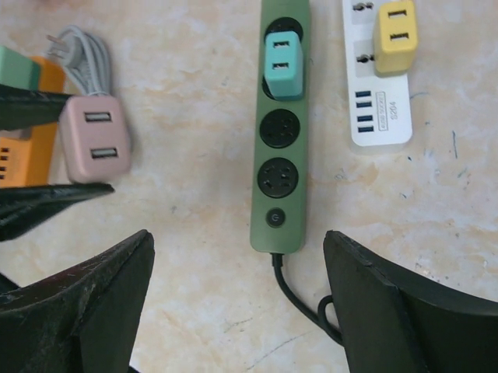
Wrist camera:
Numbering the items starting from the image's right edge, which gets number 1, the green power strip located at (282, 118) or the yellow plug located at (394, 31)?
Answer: the yellow plug
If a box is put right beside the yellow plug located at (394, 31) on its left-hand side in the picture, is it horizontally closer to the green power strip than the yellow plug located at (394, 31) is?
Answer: yes
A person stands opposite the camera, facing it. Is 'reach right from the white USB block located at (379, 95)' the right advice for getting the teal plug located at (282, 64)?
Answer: yes
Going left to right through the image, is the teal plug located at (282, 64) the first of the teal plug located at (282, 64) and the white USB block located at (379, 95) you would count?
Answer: yes
